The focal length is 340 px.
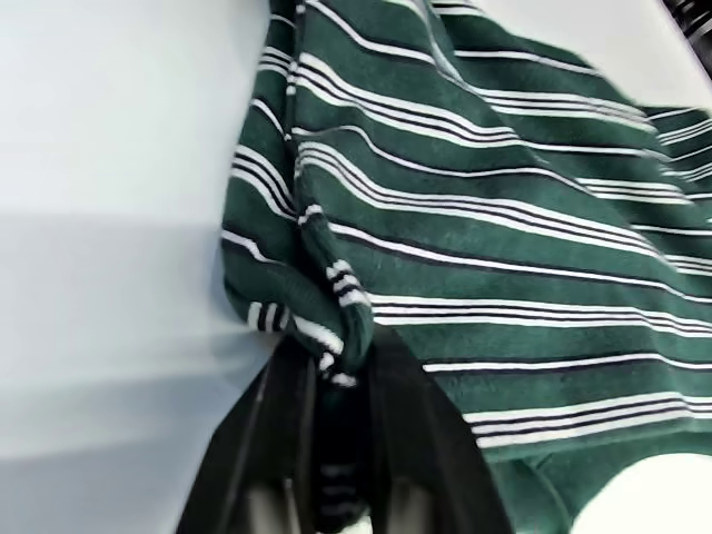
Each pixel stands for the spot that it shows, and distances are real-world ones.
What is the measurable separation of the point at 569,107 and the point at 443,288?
0.143 m

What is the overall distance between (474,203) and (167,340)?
0.383ft

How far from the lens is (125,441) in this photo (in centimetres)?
9.3

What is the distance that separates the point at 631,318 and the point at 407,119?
0.123m

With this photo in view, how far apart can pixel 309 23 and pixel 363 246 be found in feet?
0.291

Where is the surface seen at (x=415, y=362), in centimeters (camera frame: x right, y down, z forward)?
(1.2, 1.6, 7.3)

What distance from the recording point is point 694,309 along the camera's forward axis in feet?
0.558

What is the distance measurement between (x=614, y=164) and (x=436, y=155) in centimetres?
11.6

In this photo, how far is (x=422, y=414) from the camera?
0.207ft

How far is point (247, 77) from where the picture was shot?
126mm

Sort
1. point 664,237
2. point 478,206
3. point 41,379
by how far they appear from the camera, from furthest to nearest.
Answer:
point 664,237 > point 478,206 > point 41,379

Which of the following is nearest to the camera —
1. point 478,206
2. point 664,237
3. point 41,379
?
point 41,379

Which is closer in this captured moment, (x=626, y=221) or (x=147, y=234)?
(x=147, y=234)

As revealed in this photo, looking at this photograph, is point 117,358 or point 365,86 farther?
point 365,86

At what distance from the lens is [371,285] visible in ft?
0.344

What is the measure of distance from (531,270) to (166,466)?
13.8 centimetres

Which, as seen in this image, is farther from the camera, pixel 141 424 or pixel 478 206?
pixel 478 206

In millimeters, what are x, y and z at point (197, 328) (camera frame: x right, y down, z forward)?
(-47, 12, 100)

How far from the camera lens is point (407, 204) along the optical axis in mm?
124

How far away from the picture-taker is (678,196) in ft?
0.608

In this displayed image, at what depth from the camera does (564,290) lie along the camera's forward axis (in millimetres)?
133

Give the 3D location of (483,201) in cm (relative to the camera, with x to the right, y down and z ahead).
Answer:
(4.9, -3.3, 13.3)

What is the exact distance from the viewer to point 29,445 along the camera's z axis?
0.085m
